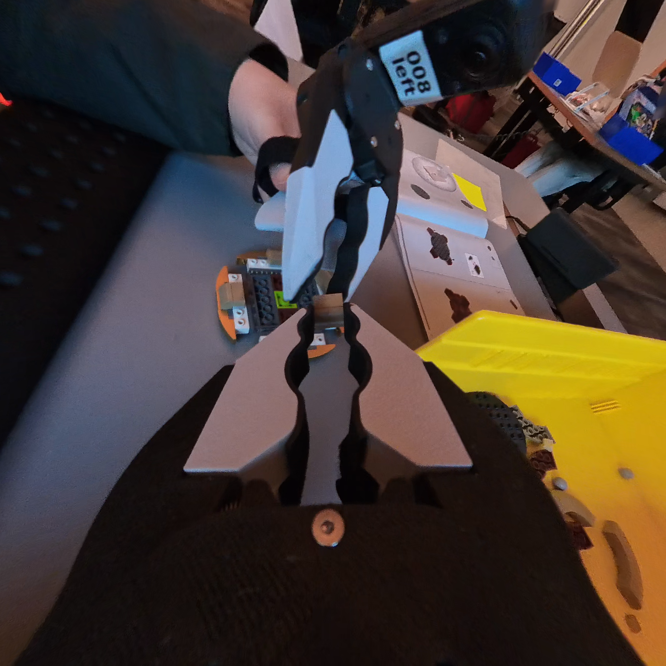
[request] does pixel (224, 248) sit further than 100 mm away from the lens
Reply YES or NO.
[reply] YES.
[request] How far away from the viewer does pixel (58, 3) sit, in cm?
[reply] 18.3 cm.
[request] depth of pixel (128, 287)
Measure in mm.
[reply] 189 mm.
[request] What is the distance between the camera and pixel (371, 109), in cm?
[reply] 16.9 cm.
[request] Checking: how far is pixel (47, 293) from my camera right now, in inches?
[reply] 6.0 in.
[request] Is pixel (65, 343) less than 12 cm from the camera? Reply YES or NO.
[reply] NO.
